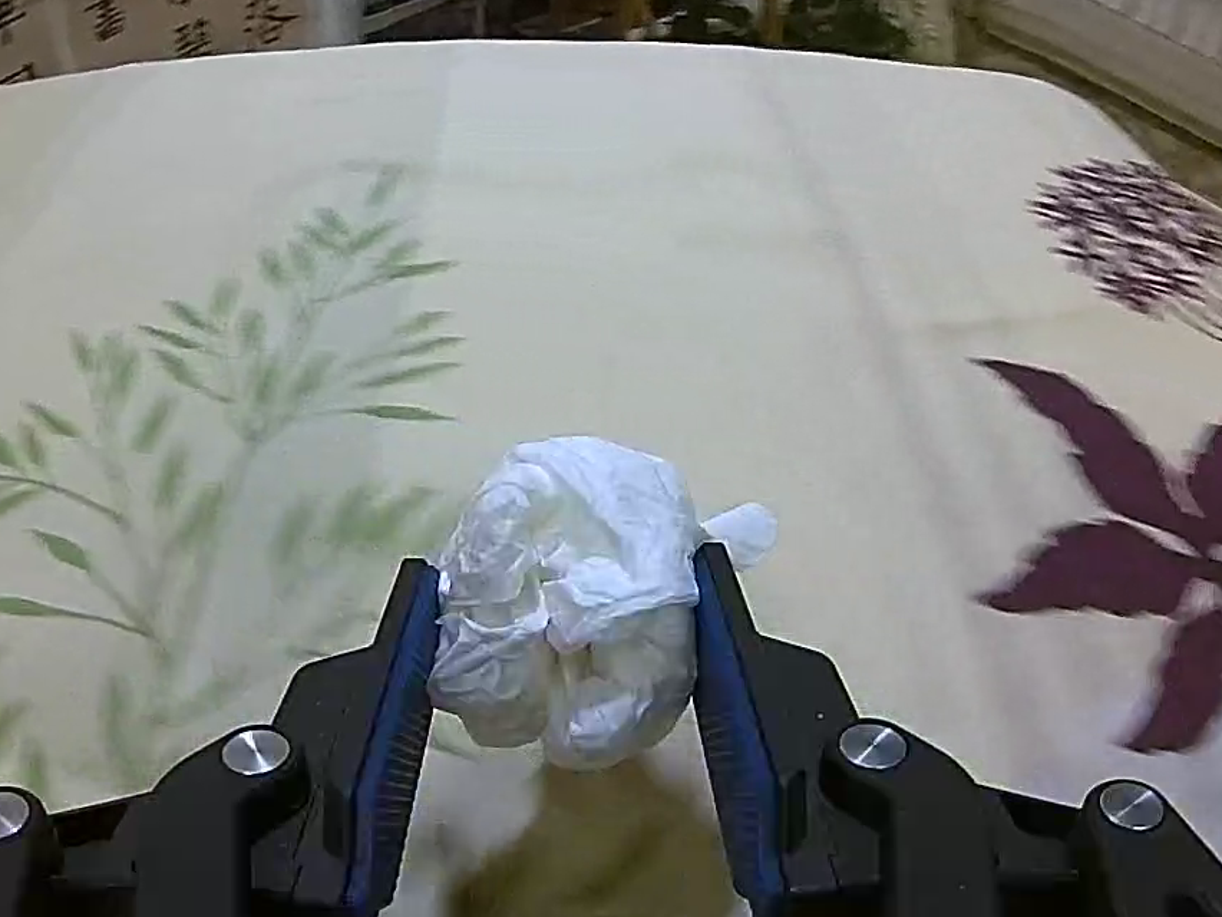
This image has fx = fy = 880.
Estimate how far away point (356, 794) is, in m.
0.071
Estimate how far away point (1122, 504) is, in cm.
18.5
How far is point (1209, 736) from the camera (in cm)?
13.6
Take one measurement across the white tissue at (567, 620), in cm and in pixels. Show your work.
Real size ≈ 4.2 cm
Edge pixels: (500, 746), (655, 458)
Size in the image = √((655 − 500)² + (746 − 458)²) = 327 px
